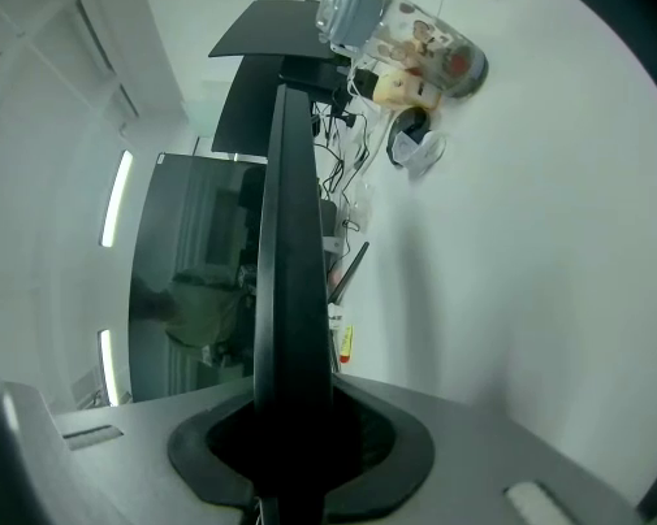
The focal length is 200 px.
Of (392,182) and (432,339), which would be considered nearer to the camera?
(432,339)

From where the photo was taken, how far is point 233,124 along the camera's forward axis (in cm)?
65.2

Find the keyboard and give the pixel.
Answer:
(247, 30)

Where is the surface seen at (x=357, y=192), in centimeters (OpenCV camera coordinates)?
(7.1, -16.9, 46.7)

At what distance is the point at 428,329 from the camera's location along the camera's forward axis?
8.54 inches

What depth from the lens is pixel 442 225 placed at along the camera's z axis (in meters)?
0.22

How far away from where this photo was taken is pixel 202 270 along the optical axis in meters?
0.34

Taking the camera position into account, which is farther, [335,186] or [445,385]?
[335,186]

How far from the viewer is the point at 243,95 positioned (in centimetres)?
66.7

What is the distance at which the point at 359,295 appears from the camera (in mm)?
387

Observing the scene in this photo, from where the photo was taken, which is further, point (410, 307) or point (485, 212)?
point (410, 307)

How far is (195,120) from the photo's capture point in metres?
2.29

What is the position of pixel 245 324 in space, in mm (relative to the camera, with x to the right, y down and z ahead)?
(-167, 125, 361)

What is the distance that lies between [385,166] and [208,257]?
1.280ft

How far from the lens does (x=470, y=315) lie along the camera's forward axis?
0.560ft

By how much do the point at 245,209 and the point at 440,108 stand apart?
381 mm

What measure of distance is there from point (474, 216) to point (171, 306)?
49.8cm

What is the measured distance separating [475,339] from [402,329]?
109 mm
